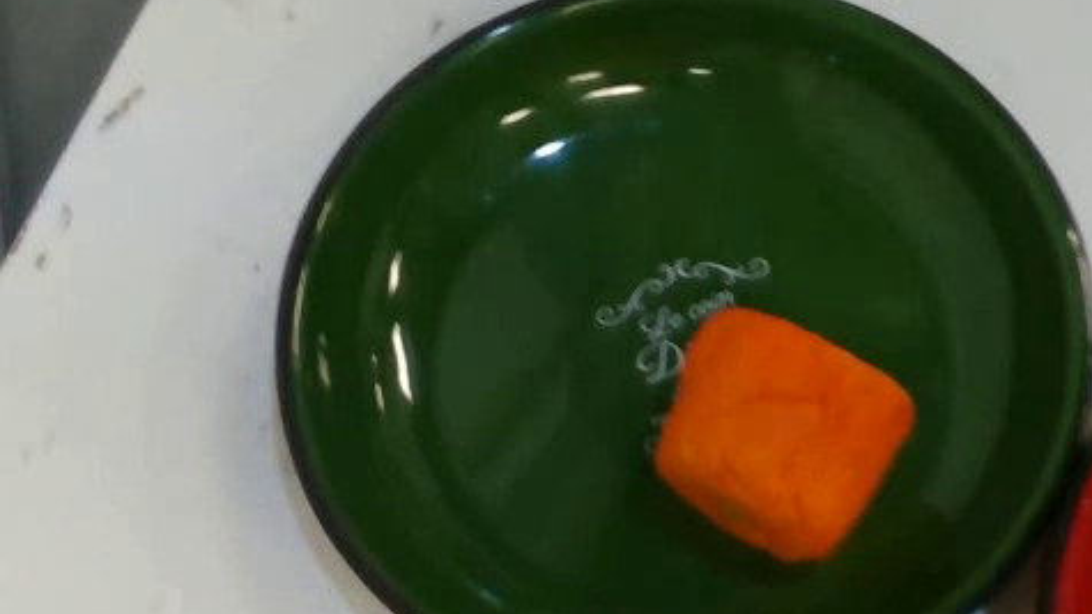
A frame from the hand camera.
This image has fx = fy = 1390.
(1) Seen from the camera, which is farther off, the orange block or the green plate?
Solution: The green plate.
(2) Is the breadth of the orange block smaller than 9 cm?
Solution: Yes.
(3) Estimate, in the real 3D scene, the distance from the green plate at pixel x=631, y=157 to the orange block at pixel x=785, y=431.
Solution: 13 cm.
